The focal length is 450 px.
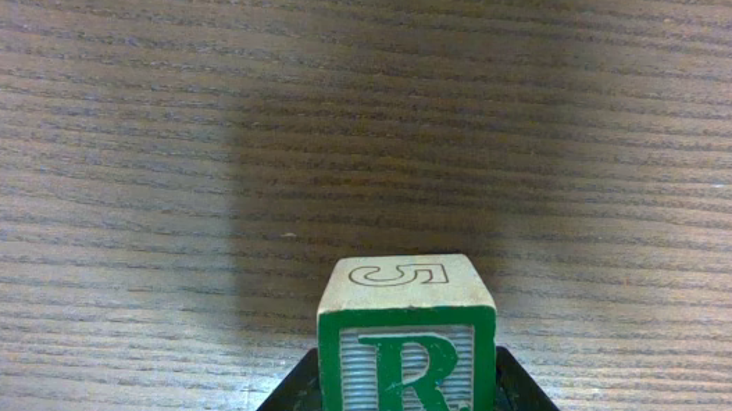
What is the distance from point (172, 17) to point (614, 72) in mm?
95

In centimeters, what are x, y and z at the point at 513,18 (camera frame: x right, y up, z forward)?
(3.2, 4.0, 9.5)

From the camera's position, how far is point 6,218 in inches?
4.03

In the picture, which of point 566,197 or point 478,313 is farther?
point 566,197

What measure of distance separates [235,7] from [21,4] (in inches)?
1.64

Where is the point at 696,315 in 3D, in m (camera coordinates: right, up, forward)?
(0.083, -0.028, 0.106)

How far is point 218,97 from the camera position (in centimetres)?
9.8

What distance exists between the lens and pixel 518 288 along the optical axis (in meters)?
0.105

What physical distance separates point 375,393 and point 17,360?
0.088 m

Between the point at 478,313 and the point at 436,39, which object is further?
the point at 436,39

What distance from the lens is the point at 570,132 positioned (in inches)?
3.89

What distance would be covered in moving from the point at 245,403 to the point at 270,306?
0.084 ft

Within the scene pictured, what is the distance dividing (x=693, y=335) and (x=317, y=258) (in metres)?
0.096

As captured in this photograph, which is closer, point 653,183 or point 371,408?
point 371,408

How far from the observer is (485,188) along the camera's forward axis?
0.331 feet

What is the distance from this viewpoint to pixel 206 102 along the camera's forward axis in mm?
98

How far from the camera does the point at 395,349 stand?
0.238 feet

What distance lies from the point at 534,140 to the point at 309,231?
5.4cm

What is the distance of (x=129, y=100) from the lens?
0.098 m

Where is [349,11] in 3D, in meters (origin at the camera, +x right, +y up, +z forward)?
(-0.003, 0.040, 0.095)

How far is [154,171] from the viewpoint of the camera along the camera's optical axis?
10.1 cm
